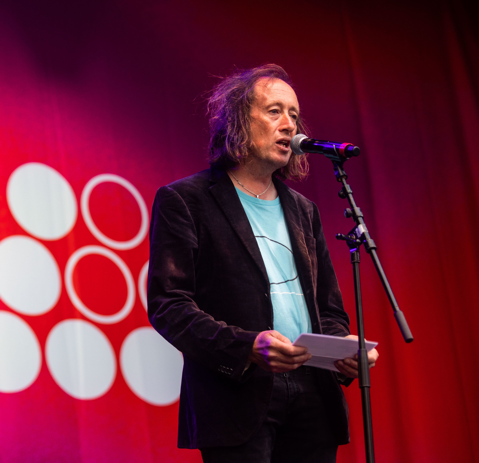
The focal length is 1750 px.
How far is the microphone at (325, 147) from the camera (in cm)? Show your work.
Edge pixels: (290, 142), (359, 153)
True size across the view ≈ 15.5 cm
Apparent size = √((359 - 290)² + (153 - 142)²) = 70 px
Depth = focal length · true size / apparent size = 1750 · 15.5 / 70 = 387.5 cm
